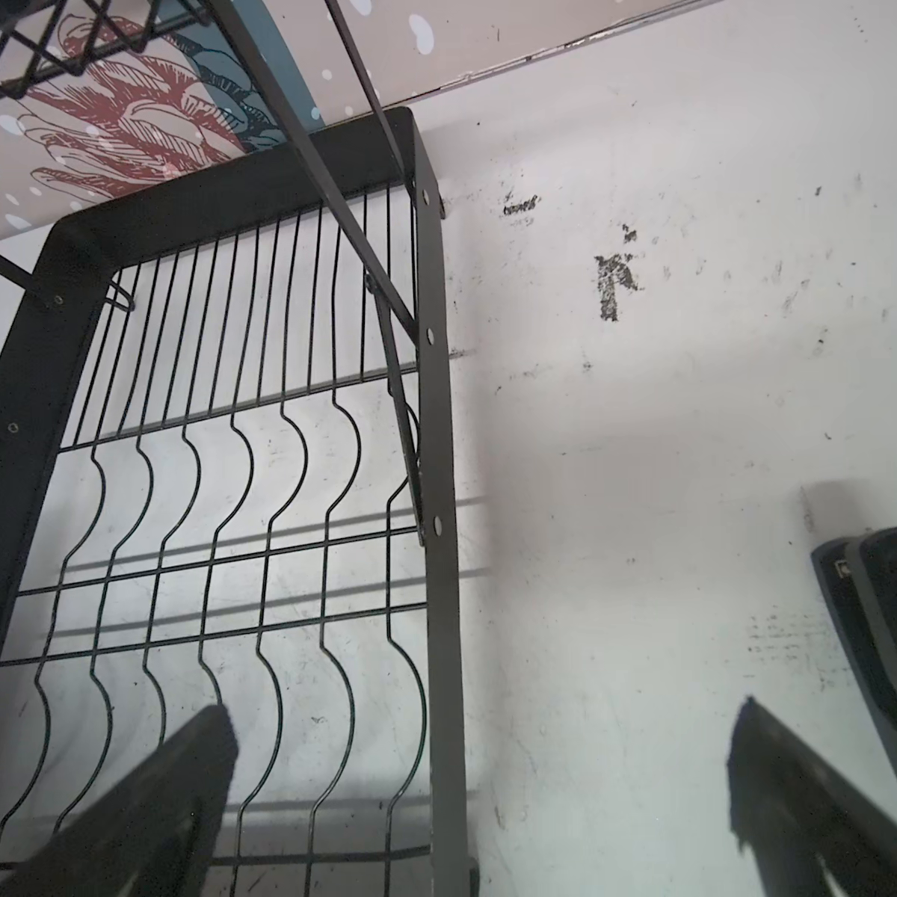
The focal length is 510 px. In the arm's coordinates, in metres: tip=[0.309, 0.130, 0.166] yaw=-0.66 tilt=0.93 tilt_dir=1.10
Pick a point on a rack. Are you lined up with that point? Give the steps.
Rack: pixel (137, 453)
Going straight down, the gripper lands at: (560, 708)
Error right in the picture ≈ -0.281 m
Error up in the picture ≈ 0.148 m
Picture right, in the arm's axes = (cos(yaw), sin(yaw)) = (cos(-0.66), sin(-0.66)) = (0.790, -0.613)
Picture up, in the arm's axes = (-sin(yaw), cos(yaw)) = (0.613, 0.790)
Move = error right · picture right + error up · picture up = -0.281 · (0.790, -0.613) + 0.148 · (0.613, 0.790) = (-0.131, 0.289) m
New position = tip + move = (0.309, 0.130) + (-0.131, 0.289) = (0.178, 0.419) m
Distance to move = √((-0.131)² + 0.289²) = 0.317 m
Lined up (within 0.02 m)? 0.317 ≥ 0.02, so no
